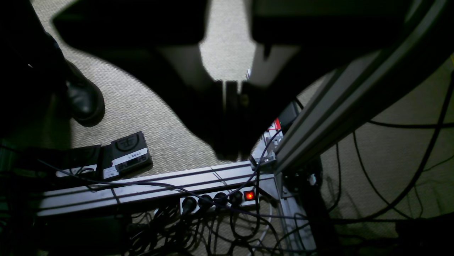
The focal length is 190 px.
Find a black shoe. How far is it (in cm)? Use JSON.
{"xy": [84, 97], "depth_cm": 60.3}
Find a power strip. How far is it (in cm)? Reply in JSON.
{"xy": [248, 190], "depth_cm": 53.5}
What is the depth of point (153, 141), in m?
0.601
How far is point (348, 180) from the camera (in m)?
0.611
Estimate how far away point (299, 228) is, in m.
0.487
